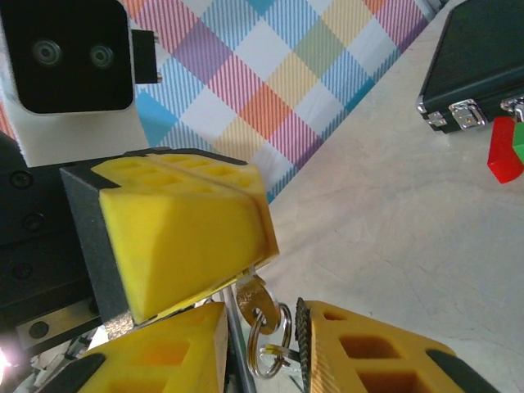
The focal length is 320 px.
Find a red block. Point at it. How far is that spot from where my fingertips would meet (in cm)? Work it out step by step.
Where the fingertips would meet: pixel (263, 318), depth ≈ 9.3 cm
Red block: pixel (504, 164), depth ≈ 30.4 cm
Ahead = object depth - fingertip depth = 30.4 - 9.3 = 21.1 cm
Right of the fingertips ≈ 23.4 cm
Down from the fingertips ≈ -6.7 cm
Straight-line distance = sqrt(ahead^2 + right^2 + down^2) = sqrt(21.1^2 + 23.4^2 + (-6.7)^2) = 32.2 cm
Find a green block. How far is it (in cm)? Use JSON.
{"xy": [519, 128], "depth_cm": 30.4}
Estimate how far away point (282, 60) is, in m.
0.68
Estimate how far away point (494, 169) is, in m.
0.31
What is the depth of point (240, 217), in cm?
7.3
